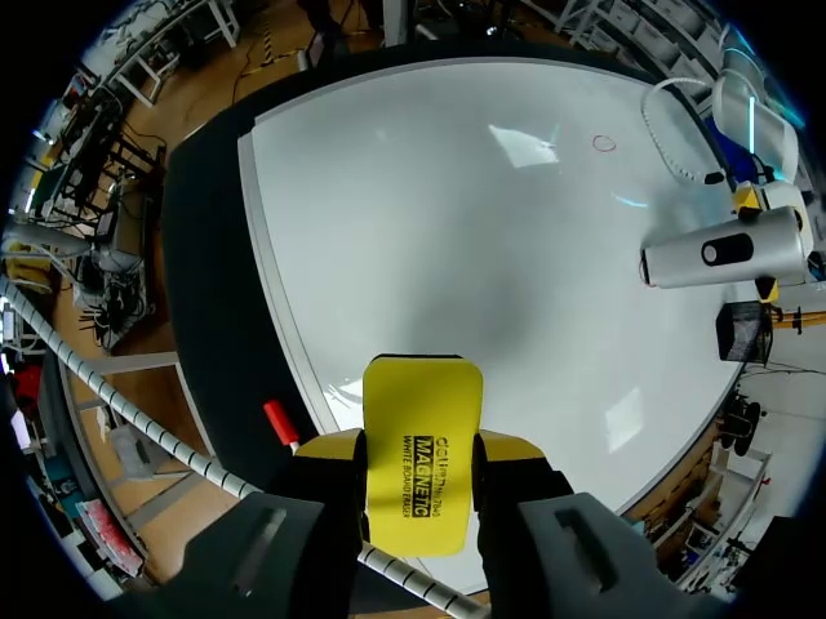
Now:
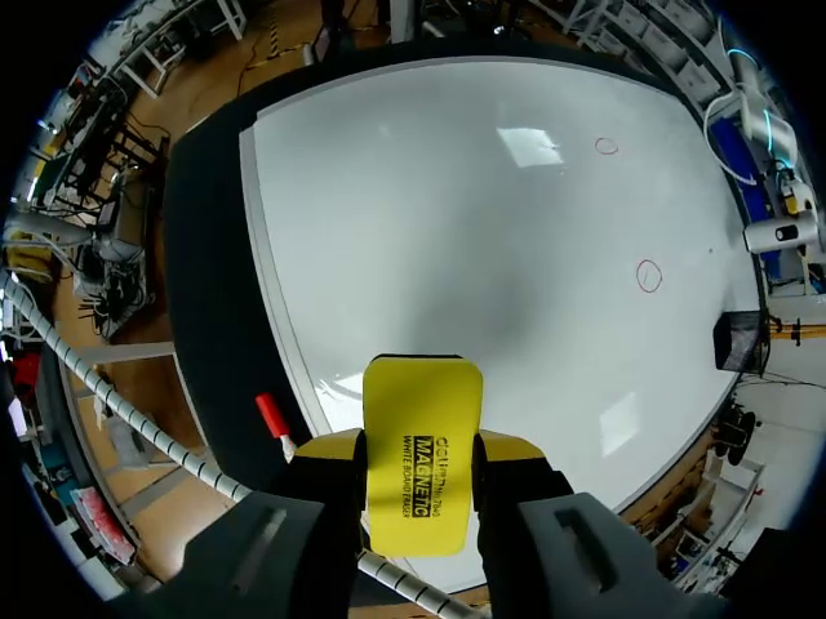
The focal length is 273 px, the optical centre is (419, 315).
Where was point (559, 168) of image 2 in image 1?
[556, 167]
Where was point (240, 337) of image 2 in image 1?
[245, 344]
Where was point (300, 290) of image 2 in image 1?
[303, 296]
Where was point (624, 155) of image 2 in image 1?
[619, 152]
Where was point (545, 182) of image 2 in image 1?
[543, 181]
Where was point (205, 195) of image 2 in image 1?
[205, 203]
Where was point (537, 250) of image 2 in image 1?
[537, 249]
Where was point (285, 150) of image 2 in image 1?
[284, 156]
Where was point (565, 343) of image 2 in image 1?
[568, 340]
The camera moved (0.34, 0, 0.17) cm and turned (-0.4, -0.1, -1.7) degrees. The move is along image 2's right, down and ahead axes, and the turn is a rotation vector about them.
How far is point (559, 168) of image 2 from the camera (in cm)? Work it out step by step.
In image 1: (556, 167)
Lens distortion: too large to triangulate
Estimated depth ≈ 20.8 cm
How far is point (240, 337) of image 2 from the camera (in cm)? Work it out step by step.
In image 1: (245, 344)
Lens distortion: too large to triangulate
Estimated depth ≈ 19.4 cm
